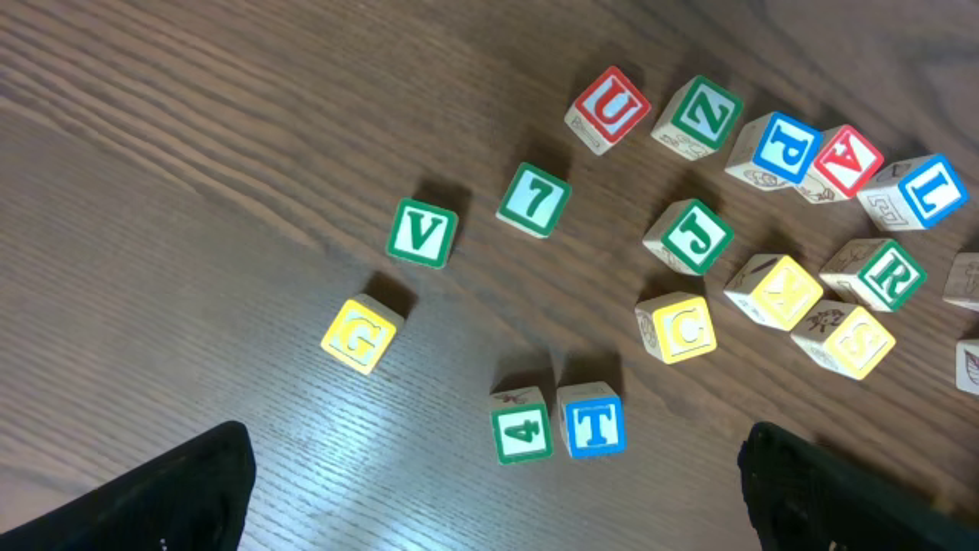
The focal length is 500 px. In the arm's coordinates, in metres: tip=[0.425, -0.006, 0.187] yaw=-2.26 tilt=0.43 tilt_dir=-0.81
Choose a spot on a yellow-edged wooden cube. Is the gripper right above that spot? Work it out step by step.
Yellow-edged wooden cube: pixel (773, 290)
Going straight down, the gripper lands at: (472, 323)
Offset right in the image ≈ 0.159 m
Offset up in the image ≈ 0.022 m
Image right, in the arm's axes = (cos(yaw), sin(yaw)) = (cos(-2.26), sin(-2.26)) = (-0.636, -0.772)
Image up, in the arm's axes = (-sin(yaw), cos(yaw)) = (0.772, -0.636)
Move = offset right * image right + offset up * image up = 0.159 * (-0.636, -0.772) + 0.022 * (0.772, -0.636) = (-0.084, -0.137) m
Target = tip + move = (0.425, -0.006) + (-0.084, -0.137) = (0.341, -0.143) m
Distance to move = sqrt((-0.084)^2 + (-0.137)^2) = 0.161 m
Lined up (within 0.02 m)? 0.161 >= 0.02, so no
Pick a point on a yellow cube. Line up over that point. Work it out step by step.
Yellow cube: pixel (364, 326)
Going straight down, the gripper lands at: (472, 323)
Offset right in the image ≈ -0.056 m
Offset up in the image ≈ 0.002 m
Image right, in the arm's axes = (cos(yaw), sin(yaw)) = (cos(-2.26), sin(-2.26)) = (-0.636, -0.772)
Image up, in the arm's axes = (-sin(yaw), cos(yaw)) = (0.772, -0.636)
Move = offset right * image right + offset up * image up = -0.056 * (-0.636, -0.772) + 0.002 * (0.772, -0.636) = (0.037, 0.042) m
Target = tip + move = (0.425, -0.006) + (0.037, 0.042) = (0.462, 0.036) m
Distance to move = sqrt(0.037^2 + 0.042^2) = 0.056 m
Lined up before moving (within 0.02 m)? 0.056 >= 0.02, so no
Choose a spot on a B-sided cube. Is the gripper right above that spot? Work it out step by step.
B-sided cube: pixel (689, 238)
Going straight down, the gripper lands at: (472, 323)
Offset right in the image ≈ 0.113 m
Offset up in the image ≈ 0.049 m
Image right, in the arm's axes = (cos(yaw), sin(yaw)) = (cos(-2.26), sin(-2.26)) = (-0.636, -0.772)
Image up, in the arm's axes = (-sin(yaw), cos(yaw)) = (0.772, -0.636)
Move = offset right * image right + offset up * image up = 0.113 * (-0.636, -0.772) + 0.049 * (0.772, -0.636) = (-0.034, -0.118) m
Target = tip + move = (0.425, -0.006) + (-0.034, -0.118) = (0.391, -0.124) m
Distance to move = sqrt((-0.034)^2 + (-0.118)^2) = 0.123 m
Lined up (within 0.02 m)? 0.123 >= 0.02, so no
